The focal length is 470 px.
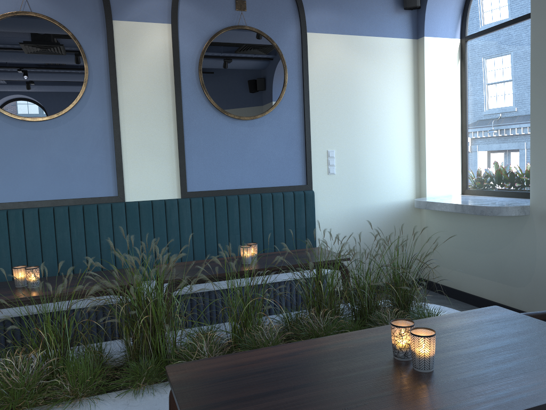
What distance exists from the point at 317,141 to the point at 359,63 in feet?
3.02

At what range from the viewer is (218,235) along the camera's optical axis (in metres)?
4.33

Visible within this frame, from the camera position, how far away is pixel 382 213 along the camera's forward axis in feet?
16.5

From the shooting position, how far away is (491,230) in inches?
168

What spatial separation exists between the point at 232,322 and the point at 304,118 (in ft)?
9.02

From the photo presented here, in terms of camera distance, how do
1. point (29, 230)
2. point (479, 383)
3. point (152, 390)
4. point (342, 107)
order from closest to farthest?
1. point (479, 383)
2. point (152, 390)
3. point (29, 230)
4. point (342, 107)

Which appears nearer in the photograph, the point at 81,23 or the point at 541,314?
the point at 541,314

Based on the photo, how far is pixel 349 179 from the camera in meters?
4.86

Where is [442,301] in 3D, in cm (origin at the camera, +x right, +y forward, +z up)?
(167, 467, -96)

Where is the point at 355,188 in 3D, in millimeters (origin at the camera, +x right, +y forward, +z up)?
(851, 4884, 173)

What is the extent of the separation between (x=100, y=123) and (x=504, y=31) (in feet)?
12.7

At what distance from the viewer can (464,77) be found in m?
5.08

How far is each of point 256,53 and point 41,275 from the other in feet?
8.84

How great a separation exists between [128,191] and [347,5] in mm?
2812

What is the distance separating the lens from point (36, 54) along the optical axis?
3780 millimetres

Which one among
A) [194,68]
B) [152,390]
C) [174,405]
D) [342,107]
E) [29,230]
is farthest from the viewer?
[342,107]

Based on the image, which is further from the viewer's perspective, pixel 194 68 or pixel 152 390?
pixel 194 68

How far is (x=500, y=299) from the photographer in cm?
422

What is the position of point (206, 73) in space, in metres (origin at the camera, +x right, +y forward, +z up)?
(-0.60, 4.26, 1.18)

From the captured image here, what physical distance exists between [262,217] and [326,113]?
1.23 m

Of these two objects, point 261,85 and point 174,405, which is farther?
point 261,85

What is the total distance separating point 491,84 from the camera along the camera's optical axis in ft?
15.7

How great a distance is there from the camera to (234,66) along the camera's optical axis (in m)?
4.35
